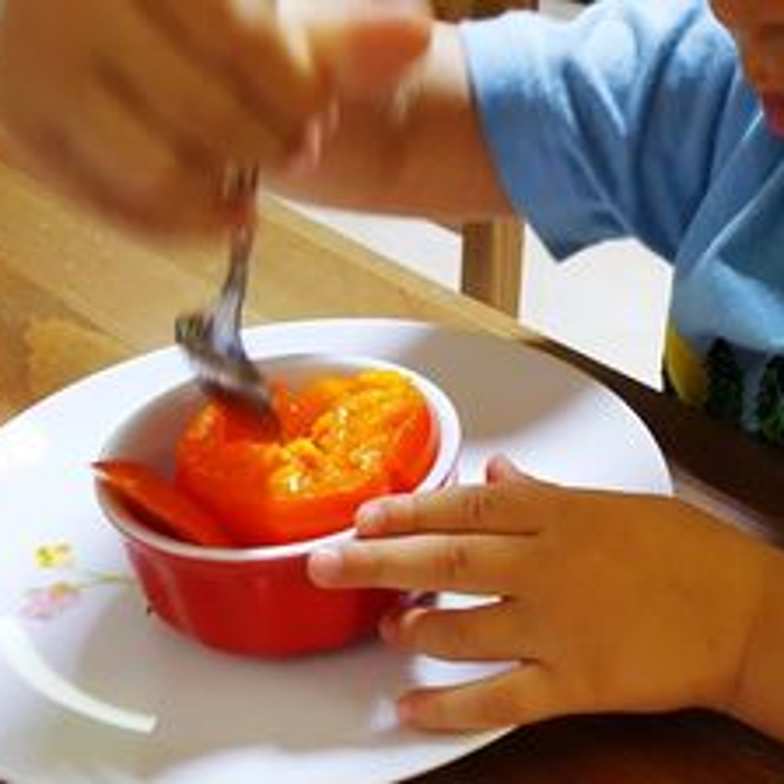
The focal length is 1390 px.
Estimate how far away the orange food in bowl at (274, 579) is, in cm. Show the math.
Opposite edges: (98, 459), (459, 462)
True span ≈ 12.1 cm
Span in the image = sqrt((459 - 98)^2 + (462 - 459)^2) = 361 px
Depth = focal length * true span / span in the image = 1390 * 12.1 / 361 = 46.6 cm
